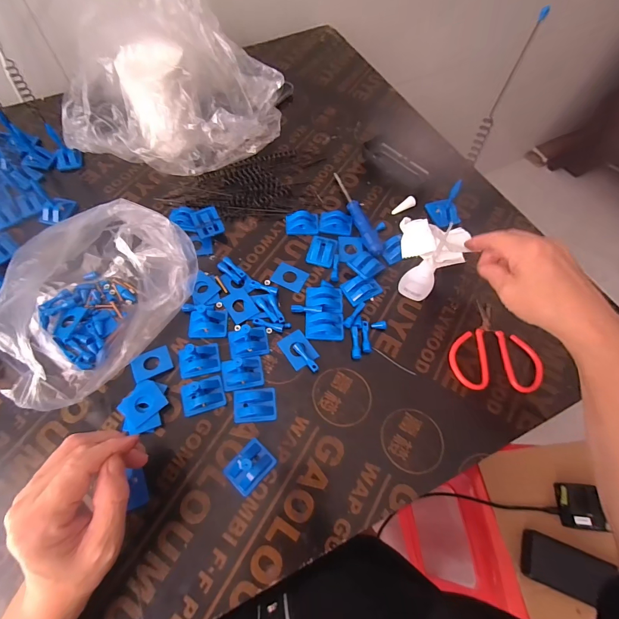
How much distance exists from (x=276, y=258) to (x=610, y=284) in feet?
5.816

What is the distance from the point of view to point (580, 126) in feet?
5.350

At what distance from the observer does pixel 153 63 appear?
43.5 cm

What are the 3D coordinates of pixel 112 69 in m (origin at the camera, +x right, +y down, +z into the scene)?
(-0.255, -0.309, 0.423)

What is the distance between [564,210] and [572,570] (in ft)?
4.897

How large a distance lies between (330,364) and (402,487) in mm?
139

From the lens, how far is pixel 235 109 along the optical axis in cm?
52.5

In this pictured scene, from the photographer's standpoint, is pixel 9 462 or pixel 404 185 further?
pixel 404 185

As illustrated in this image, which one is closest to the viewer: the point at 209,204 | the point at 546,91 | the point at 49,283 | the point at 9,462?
the point at 9,462

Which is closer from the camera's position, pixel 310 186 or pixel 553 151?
pixel 310 186

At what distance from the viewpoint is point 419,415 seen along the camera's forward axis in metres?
0.362

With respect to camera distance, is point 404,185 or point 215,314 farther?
point 404,185

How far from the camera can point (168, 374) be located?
1.178 feet

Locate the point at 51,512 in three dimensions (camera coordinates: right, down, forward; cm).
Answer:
(-16.3, 12.8, 19.7)

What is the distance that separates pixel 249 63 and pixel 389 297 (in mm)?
420

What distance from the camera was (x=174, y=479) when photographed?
314 mm

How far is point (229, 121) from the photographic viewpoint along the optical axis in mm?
443

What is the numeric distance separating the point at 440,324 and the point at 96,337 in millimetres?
405

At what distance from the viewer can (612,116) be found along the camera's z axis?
1.549 metres

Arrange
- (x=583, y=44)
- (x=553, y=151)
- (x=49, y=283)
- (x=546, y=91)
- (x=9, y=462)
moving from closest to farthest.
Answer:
(x=9, y=462) → (x=49, y=283) → (x=583, y=44) → (x=546, y=91) → (x=553, y=151)

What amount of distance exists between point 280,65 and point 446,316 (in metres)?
0.573

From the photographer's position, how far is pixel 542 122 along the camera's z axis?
1637mm

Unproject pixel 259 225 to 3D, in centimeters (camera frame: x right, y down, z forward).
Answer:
(-7.2, -11.7, 46.6)
